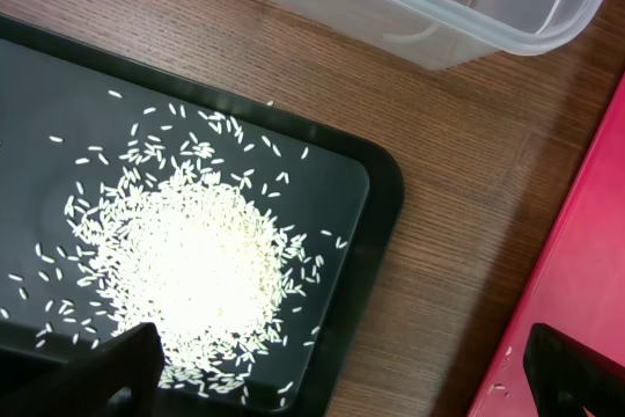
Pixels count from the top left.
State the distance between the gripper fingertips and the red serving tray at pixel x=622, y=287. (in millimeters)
Something like 233mm.
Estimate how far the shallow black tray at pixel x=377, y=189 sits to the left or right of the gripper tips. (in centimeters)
Approximately 1.8cm to the right.
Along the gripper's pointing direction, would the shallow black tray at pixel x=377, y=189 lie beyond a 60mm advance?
yes
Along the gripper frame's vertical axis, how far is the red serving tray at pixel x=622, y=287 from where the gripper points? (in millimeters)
Shift 80mm down.
